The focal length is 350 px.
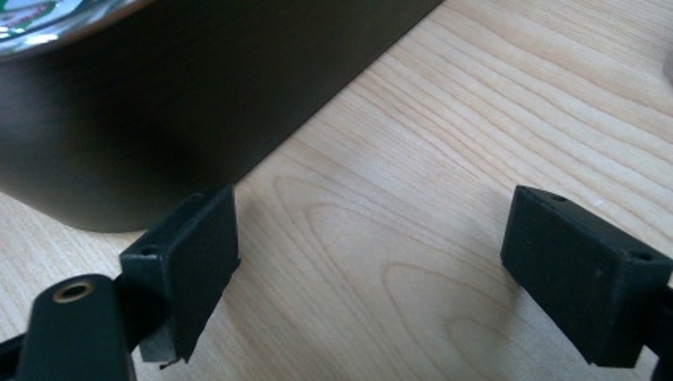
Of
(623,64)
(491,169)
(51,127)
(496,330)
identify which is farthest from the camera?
(623,64)

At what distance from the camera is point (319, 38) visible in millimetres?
101

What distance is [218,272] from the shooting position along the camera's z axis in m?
0.079

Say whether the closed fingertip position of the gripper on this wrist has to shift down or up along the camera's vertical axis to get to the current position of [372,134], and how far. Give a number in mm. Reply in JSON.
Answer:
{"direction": "up", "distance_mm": 26}

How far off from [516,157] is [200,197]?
0.101 metres

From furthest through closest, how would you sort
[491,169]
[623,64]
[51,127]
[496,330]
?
[623,64] → [491,169] → [496,330] → [51,127]

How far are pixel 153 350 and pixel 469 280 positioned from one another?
8.0 cm

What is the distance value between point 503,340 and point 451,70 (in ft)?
0.325

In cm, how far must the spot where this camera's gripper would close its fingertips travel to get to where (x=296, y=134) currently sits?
3.6

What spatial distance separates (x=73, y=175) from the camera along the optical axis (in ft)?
0.245

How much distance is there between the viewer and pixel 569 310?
6.8 centimetres

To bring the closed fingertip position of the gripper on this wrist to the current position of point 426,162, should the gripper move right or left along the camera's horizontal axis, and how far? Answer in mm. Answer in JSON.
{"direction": "right", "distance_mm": 22}

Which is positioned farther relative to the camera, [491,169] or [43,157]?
[491,169]

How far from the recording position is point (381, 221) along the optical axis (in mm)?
107

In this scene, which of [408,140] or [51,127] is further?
[408,140]

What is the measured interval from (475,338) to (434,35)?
0.392ft

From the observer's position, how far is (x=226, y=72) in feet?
0.261

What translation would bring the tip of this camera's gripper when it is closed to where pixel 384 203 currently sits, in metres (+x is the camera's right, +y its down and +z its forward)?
(0.007, -0.002, -0.003)

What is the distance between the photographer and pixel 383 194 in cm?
11.1

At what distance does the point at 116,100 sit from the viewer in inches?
2.52

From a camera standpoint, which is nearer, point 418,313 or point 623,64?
point 418,313

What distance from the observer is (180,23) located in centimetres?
6.3

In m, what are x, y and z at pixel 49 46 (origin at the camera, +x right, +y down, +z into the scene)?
(-0.042, -0.021, 0.051)

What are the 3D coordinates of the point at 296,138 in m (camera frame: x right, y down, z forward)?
(-0.014, -0.018, 0.122)

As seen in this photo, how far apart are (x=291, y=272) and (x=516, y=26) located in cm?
14.1

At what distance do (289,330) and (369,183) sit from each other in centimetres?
5.1

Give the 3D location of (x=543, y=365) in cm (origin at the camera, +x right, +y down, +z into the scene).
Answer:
(5.3, 4.5, 8.8)
